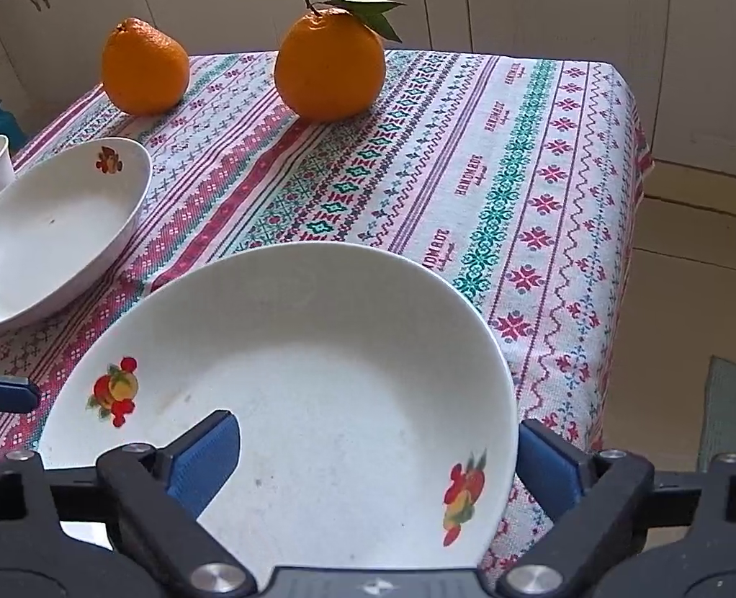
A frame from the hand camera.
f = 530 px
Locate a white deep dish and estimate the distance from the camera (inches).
(50, 230), 13.8in
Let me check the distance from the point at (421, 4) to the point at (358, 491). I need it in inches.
Looks like 40.0in.
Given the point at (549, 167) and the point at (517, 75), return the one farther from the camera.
Probably the point at (517, 75).
